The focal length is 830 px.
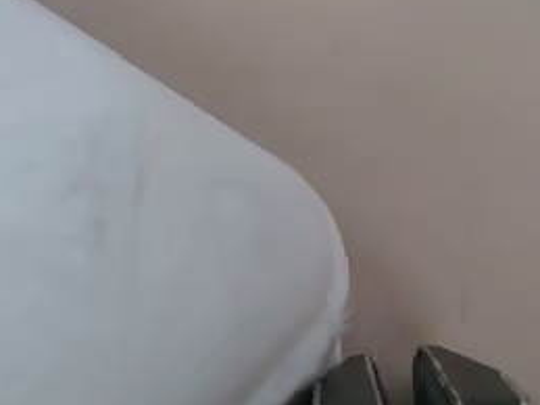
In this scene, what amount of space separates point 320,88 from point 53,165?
53 mm

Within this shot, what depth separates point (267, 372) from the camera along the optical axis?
0.261 ft

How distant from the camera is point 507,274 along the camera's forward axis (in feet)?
0.353

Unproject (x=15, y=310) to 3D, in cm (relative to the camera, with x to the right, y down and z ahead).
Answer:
(-2.4, 1.0, 8.0)

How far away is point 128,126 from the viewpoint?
0.094 meters

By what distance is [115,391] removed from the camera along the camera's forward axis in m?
0.075

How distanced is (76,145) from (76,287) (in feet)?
0.059

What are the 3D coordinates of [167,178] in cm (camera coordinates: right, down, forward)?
(-1.1, -0.2, 9.0)

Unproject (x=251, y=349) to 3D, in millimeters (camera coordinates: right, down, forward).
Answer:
(-2, 14, 80)

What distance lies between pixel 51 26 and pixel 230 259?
42 millimetres

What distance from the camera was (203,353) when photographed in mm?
78

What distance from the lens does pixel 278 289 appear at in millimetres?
84

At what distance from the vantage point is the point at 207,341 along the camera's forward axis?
0.079 metres

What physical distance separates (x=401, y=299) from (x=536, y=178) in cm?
2.9

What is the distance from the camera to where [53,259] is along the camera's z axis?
8.3 cm

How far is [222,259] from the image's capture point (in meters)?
0.084
